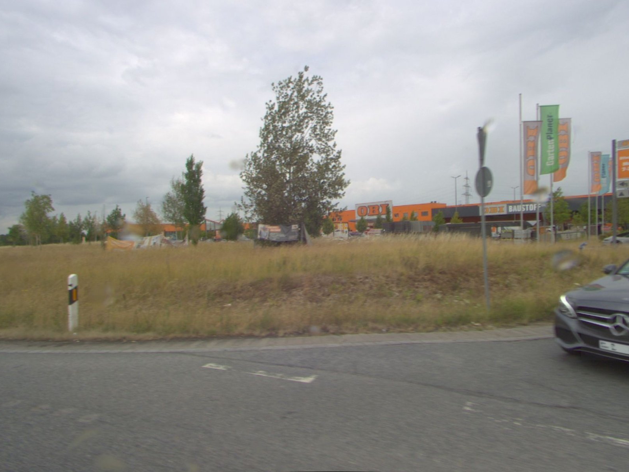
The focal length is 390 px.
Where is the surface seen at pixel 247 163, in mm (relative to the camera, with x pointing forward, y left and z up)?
(24273, 4161, 4319)

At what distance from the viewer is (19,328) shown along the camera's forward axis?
6.75 m

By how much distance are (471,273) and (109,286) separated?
10.5 metres

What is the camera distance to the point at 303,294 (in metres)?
9.88

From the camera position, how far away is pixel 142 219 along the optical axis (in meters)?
52.9

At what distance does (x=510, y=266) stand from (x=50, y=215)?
41080 millimetres

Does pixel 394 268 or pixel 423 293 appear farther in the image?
pixel 394 268

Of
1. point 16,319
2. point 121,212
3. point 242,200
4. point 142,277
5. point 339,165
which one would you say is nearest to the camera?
point 16,319

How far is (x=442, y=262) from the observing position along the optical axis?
39.7 feet

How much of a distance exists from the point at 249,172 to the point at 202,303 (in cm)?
1564

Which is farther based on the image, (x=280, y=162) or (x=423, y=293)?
(x=280, y=162)

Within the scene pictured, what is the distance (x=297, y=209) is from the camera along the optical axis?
21790 millimetres

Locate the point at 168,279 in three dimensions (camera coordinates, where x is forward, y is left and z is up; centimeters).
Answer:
(1102, 410, -118)

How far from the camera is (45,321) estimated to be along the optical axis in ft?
23.2

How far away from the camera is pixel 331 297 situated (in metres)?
9.52

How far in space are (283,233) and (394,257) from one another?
466 inches

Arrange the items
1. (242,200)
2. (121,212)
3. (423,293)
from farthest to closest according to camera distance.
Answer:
1. (121,212)
2. (242,200)
3. (423,293)

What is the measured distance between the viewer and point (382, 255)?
11.5m

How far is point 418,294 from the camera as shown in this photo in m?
9.94

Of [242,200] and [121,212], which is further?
[121,212]

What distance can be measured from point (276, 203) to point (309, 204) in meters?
2.36

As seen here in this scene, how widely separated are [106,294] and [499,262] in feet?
40.0

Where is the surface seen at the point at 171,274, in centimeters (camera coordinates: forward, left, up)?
(1118, 408, -105)
